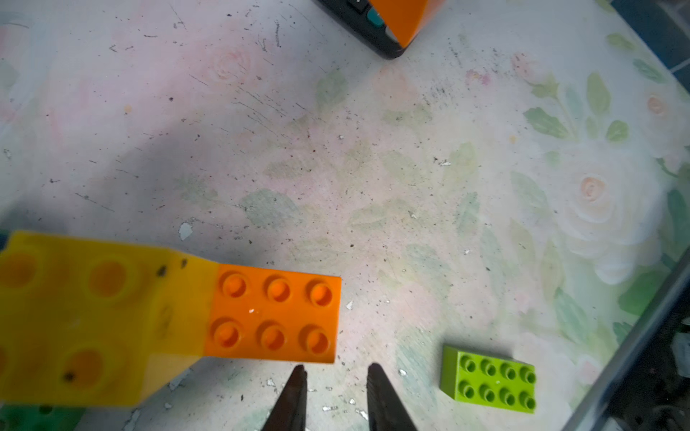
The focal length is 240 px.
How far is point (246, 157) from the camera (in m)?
0.197
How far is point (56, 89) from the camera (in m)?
0.187
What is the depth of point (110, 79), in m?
0.194
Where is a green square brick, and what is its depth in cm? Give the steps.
Position in the image: (485, 380)
Endpoints: (441, 371), (534, 388)
Span in pixels = sqrt((534 - 441)^2 + (388 - 371)^2) = 95 px
True span ≈ 6.6 cm
Distance = focal length * true span / span in pixels = 240 * 6.6 / 95 = 16.7 cm
